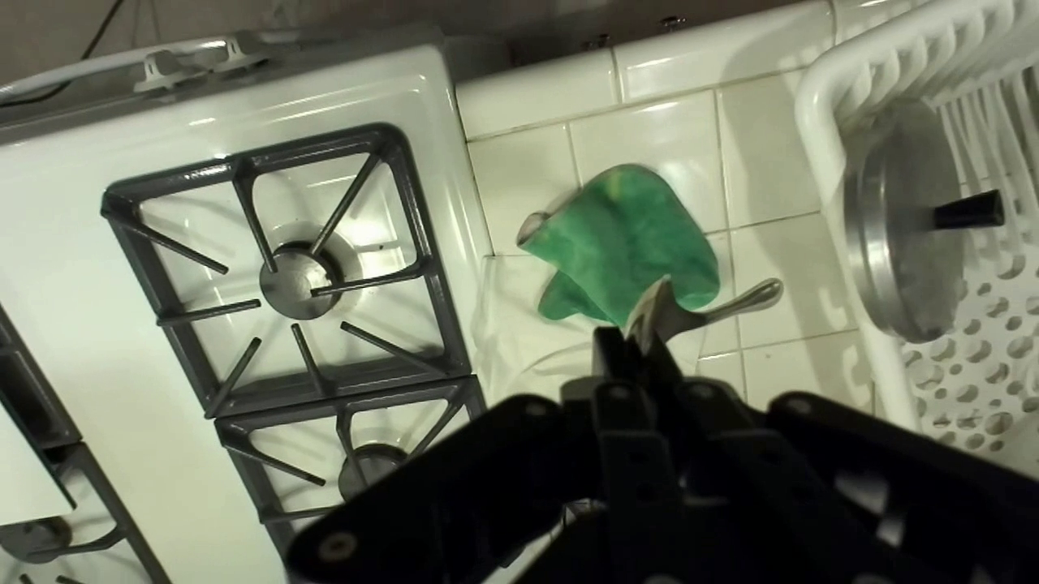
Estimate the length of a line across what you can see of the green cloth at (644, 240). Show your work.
Physical span ≈ 12.1 cm
Edge pixels: (555, 267), (697, 225)
Apparent span = √((697 − 555)² + (267 − 225)²) = 148 px
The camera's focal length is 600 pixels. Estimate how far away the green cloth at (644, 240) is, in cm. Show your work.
Depth = focal length × physical span ÷ apparent span = 600 × 12.1 ÷ 148 = 49.1 cm
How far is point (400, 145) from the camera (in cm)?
47.1
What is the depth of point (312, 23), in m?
1.299
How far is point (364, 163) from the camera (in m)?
0.487
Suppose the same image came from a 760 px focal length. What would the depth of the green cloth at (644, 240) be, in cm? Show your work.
Depth = focal length × physical span ÷ apparent span = 760 × 12.1 ÷ 148 = 62.1 cm
